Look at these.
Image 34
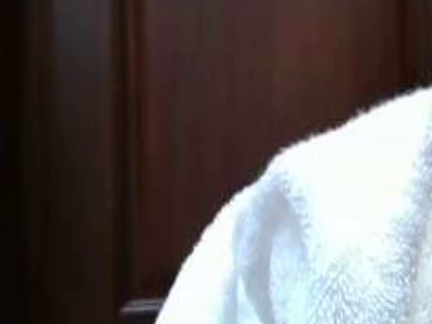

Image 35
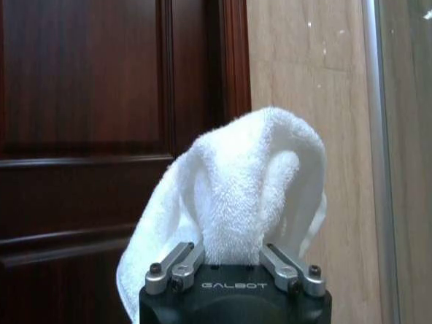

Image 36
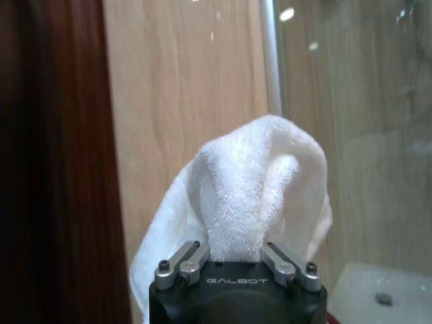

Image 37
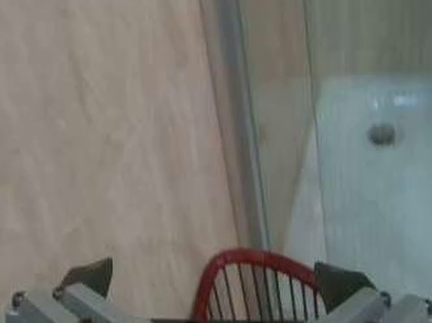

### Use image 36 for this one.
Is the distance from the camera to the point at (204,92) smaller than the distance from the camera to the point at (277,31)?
Yes

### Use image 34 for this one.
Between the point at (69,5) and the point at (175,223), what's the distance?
Approx. 26.9 cm

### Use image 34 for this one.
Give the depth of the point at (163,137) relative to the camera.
Approx. 75.4 cm

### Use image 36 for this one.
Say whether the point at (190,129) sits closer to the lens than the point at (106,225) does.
No

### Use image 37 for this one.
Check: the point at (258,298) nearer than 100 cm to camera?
Yes

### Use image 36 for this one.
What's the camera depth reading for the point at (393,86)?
Approx. 60.5 cm

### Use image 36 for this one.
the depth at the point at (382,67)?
Approx. 61.1 cm

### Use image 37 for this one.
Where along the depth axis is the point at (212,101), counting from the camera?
Approx. 57.0 cm

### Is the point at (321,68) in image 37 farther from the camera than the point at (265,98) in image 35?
No

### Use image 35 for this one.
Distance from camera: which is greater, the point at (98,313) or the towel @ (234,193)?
The point at (98,313)

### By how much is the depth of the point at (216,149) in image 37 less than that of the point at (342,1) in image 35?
24.6 cm

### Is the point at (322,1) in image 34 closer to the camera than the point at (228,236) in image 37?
No

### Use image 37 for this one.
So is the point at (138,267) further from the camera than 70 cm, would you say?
No

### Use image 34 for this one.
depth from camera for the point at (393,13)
Approx. 74.2 cm

